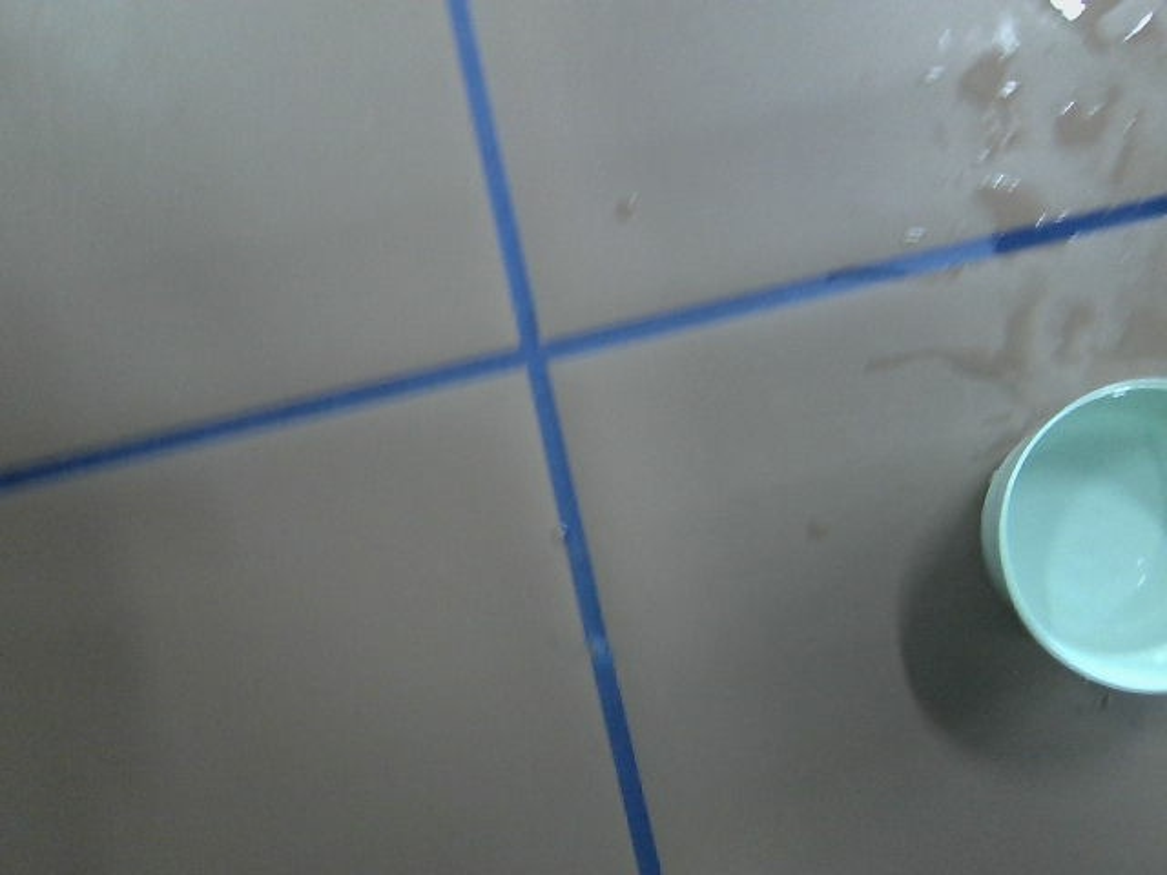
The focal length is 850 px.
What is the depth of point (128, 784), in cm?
37.8
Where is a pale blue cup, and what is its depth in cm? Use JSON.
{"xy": [1076, 505], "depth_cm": 36.9}
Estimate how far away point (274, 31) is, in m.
0.39
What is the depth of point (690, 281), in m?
0.38
